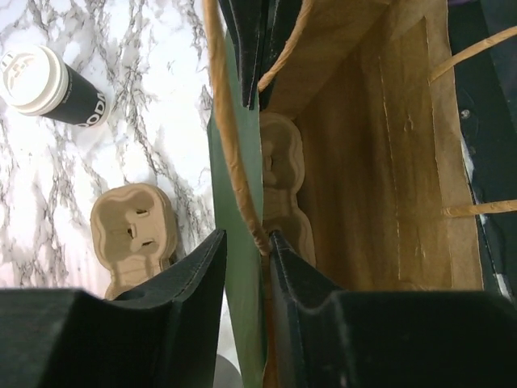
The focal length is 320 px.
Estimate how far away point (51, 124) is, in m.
0.512
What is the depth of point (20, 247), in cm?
50.4
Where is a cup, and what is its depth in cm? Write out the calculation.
Pixel: (40, 85)
Edges: (31, 115), (70, 68)
Span in pixels = √((70 − 31)² + (115 − 68)²) = 61 px
Real span ≈ 7.7 cm
Depth = focal length × real span / span in pixels = 320 × 7.7 / 61 = 40.4 cm
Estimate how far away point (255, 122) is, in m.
0.151
